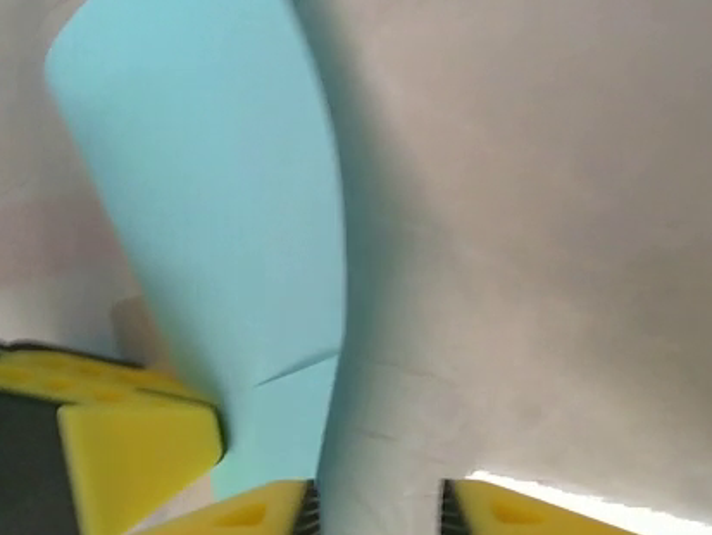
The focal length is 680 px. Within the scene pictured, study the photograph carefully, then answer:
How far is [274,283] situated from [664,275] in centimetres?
8.7

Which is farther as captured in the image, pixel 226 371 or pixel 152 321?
pixel 152 321

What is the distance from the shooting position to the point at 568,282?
10.9 cm

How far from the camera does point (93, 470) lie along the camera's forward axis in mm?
153

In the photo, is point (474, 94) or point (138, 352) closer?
point (474, 94)

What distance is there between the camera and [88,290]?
0.732 feet

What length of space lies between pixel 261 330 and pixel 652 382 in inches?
3.62

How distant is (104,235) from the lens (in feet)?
0.686

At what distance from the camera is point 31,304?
0.844 feet

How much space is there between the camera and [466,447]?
5.12 inches

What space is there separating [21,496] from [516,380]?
0.113m

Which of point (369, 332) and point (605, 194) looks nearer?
point (605, 194)

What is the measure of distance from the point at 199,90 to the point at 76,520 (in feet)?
0.333

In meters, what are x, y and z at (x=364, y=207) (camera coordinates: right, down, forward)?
(0.002, -0.012, 0.136)

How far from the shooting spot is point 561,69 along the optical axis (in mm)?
103

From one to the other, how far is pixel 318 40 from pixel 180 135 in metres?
0.050

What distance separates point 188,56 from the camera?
159 millimetres

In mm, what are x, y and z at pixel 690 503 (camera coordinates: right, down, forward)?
(51, 36, 103)

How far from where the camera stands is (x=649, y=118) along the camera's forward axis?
96mm

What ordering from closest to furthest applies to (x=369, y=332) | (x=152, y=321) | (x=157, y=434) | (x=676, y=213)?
(x=676, y=213) < (x=369, y=332) < (x=157, y=434) < (x=152, y=321)

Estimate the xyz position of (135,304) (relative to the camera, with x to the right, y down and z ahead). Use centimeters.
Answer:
(-6.6, 1.1, 20.5)

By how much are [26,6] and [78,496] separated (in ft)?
0.508

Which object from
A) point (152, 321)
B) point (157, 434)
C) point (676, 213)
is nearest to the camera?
point (676, 213)
